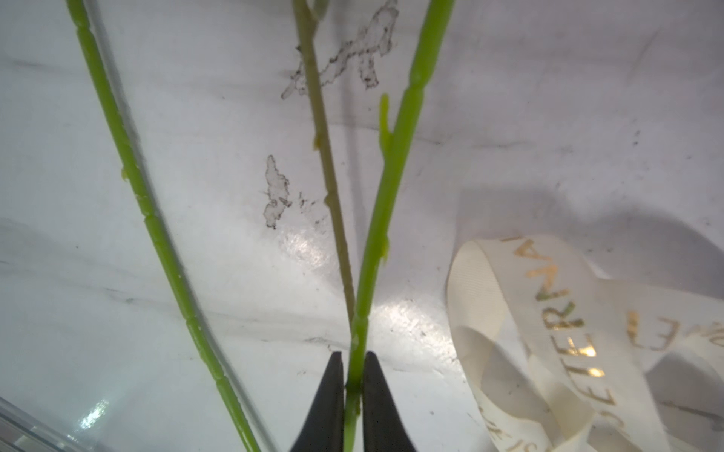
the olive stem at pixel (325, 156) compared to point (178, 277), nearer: The olive stem at pixel (325, 156).
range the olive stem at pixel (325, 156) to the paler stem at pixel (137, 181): 85 mm.
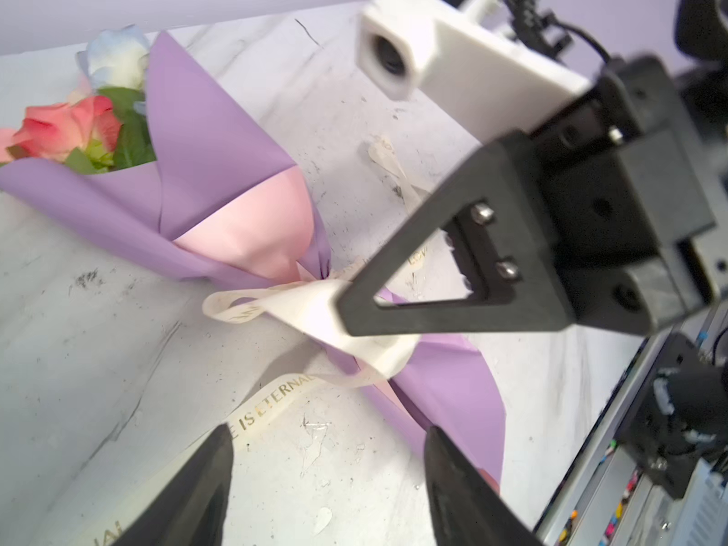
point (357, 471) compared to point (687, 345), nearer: Point (357, 471).
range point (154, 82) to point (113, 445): 276 mm.
